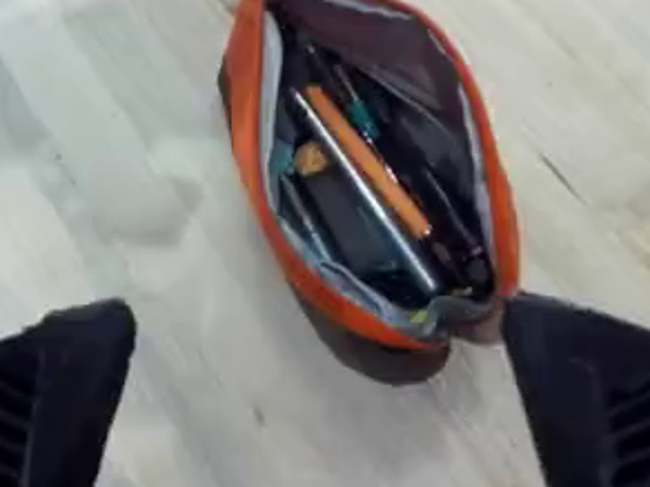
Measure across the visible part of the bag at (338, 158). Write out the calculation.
Physical size ≈ 11.2 cm
Edges: (246, 187), (486, 113)
Size in pixels = sqrt((486 - 246)^2 + (187 - 113)^2) = 251 px
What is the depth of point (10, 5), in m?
0.541
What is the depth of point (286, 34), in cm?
43.2
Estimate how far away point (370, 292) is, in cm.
38.5
